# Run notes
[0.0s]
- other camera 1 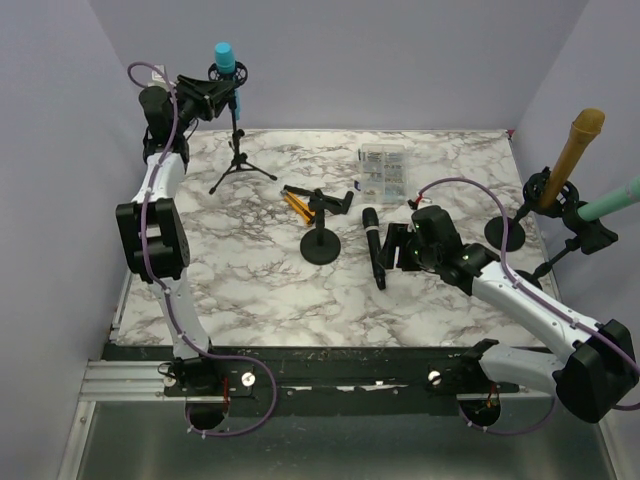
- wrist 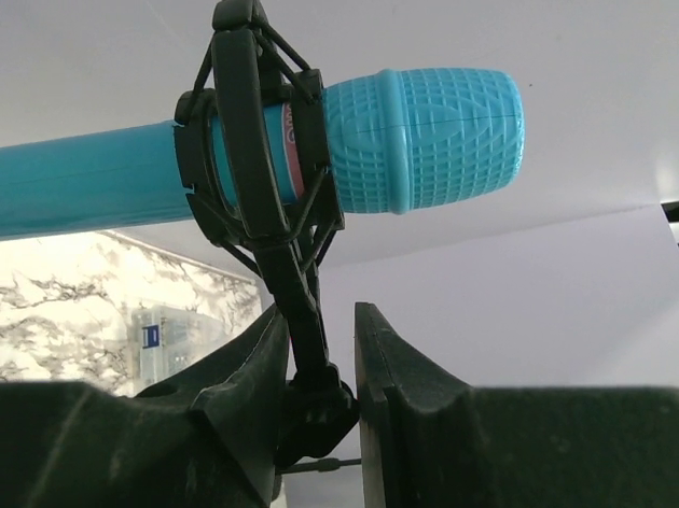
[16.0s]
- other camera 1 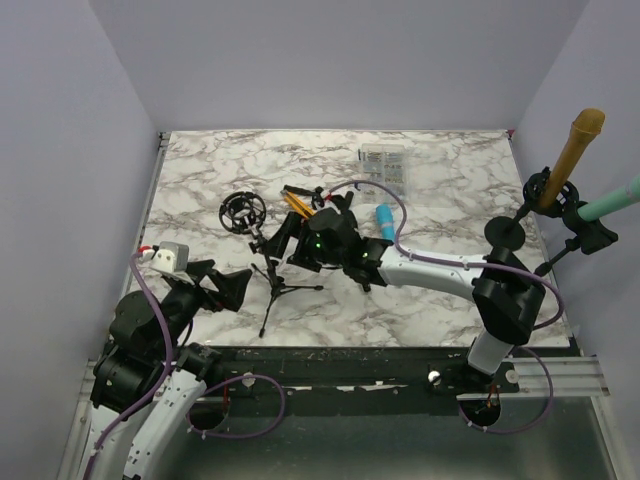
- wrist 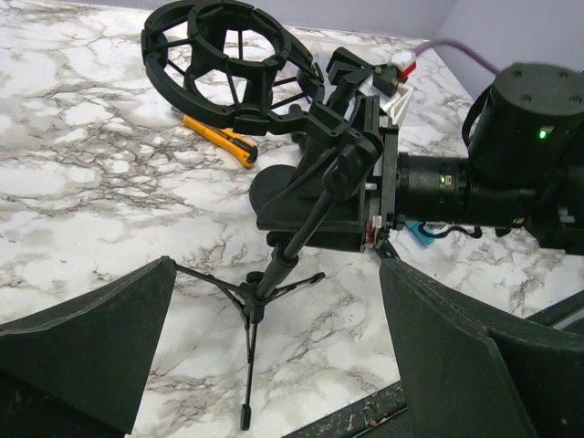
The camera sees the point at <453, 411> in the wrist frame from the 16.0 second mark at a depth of 0.085 m.
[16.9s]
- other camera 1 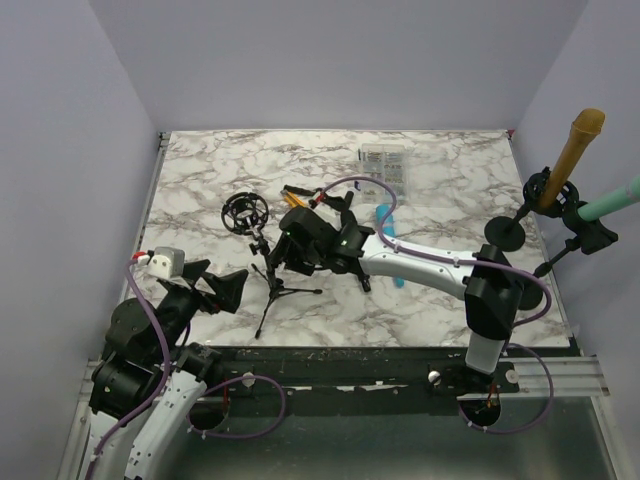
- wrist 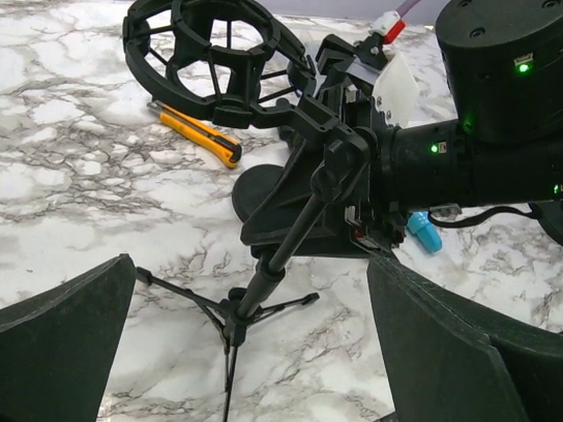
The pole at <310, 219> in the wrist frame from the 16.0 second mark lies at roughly 0.248 m from the camera.
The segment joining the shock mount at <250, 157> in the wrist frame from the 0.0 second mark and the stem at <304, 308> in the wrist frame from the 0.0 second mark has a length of 0.045 m.
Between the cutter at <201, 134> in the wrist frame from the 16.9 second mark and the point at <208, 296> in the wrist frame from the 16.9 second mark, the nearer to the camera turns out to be the point at <208, 296> in the wrist frame from the 16.9 second mark.
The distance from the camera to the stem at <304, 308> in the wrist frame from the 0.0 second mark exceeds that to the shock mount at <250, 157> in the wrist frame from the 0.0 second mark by 0.022 m.
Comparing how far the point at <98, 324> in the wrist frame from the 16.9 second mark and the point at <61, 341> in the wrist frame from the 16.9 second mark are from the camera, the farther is the point at <98, 324> in the wrist frame from the 16.9 second mark.
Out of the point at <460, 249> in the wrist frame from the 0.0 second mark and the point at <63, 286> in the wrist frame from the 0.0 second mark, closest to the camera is the point at <63, 286> in the wrist frame from the 0.0 second mark.
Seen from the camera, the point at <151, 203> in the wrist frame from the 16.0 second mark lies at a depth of 0.443 m.
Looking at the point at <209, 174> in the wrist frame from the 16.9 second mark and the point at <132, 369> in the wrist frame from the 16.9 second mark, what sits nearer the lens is the point at <132, 369> in the wrist frame from the 16.9 second mark.
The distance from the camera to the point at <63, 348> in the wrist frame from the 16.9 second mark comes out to 0.096 m.
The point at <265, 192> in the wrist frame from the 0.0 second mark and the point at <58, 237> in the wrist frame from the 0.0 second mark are 0.437 m apart.
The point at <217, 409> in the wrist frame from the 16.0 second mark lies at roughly 0.352 m from the camera.
